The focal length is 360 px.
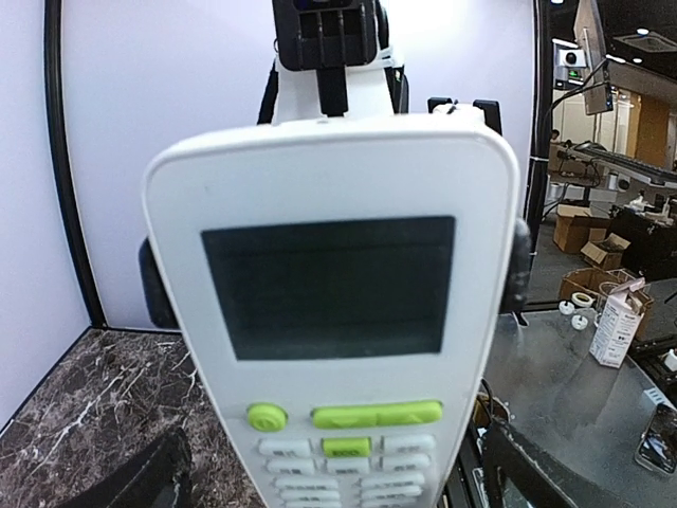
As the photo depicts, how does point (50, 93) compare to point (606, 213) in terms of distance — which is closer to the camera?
point (50, 93)

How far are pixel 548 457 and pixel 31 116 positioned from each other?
2.907 ft

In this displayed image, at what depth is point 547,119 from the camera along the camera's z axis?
1.936ft

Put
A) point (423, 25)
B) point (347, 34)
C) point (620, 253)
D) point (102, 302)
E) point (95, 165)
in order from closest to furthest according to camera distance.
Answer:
point (347, 34), point (423, 25), point (95, 165), point (102, 302), point (620, 253)

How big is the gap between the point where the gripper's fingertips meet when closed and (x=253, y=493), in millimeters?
402

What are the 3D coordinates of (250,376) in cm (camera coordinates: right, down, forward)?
(-1.4, 2.2, 6.2)

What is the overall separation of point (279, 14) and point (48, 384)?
761mm

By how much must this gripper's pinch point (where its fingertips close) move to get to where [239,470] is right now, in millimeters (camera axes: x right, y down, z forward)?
(-125, 237, 331)

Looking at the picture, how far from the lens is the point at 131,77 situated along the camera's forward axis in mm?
600

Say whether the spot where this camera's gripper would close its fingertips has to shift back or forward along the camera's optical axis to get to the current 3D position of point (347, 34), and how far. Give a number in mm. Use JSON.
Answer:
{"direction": "forward", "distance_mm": 18}

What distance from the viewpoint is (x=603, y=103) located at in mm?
440

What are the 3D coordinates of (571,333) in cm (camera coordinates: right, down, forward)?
(53.2, 17.2, 66.2)

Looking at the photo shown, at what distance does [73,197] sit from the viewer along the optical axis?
0.685m

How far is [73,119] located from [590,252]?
359.7 centimetres

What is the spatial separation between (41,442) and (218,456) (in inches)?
12.42

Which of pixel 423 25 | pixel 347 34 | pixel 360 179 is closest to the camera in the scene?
pixel 360 179

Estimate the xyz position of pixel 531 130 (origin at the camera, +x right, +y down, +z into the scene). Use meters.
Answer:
(0.405, -0.249, 0.621)

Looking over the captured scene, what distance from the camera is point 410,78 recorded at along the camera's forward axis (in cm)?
59.8

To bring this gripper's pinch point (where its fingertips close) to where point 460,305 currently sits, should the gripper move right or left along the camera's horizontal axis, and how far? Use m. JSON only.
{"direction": "right", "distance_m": 0.018}

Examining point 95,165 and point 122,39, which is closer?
point 122,39

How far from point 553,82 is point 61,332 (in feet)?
3.836

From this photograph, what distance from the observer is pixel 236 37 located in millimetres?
577

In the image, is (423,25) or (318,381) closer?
(318,381)

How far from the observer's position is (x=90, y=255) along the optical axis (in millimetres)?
747

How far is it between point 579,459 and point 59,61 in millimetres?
1212

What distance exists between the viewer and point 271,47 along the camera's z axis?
23.13 inches

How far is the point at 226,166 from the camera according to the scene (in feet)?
0.149
